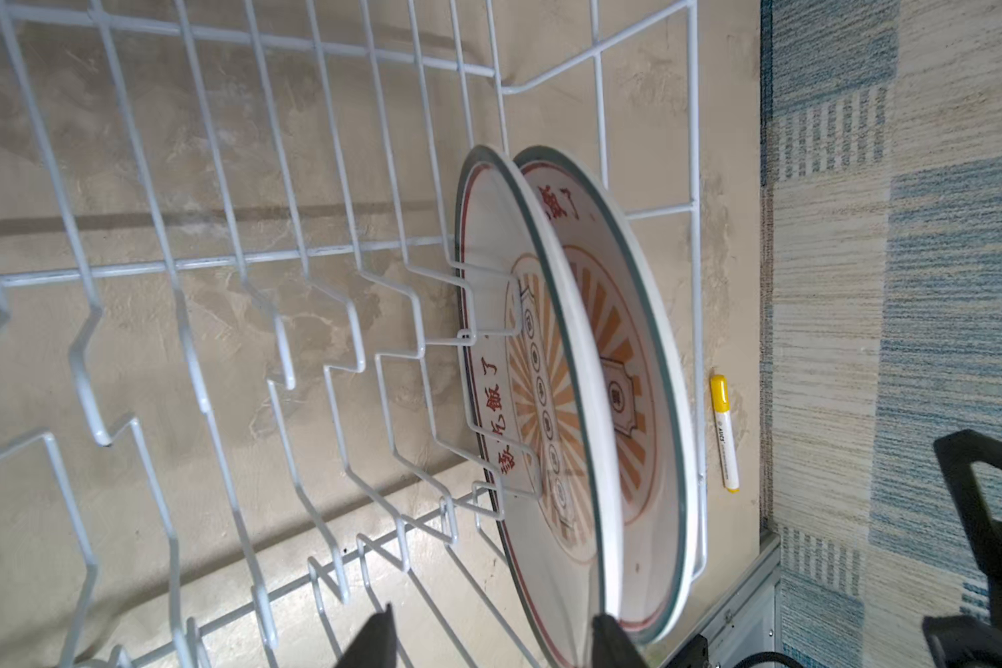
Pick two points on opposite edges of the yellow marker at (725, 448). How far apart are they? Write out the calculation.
Actual span ≈ 13.8 cm
Endpoints: (717, 374), (731, 492)
Span in pixels = √((731 - 717)² + (492 - 374)²) = 119 px
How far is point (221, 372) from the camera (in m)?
0.212
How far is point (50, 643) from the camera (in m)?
0.187
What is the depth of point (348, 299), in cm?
24.1
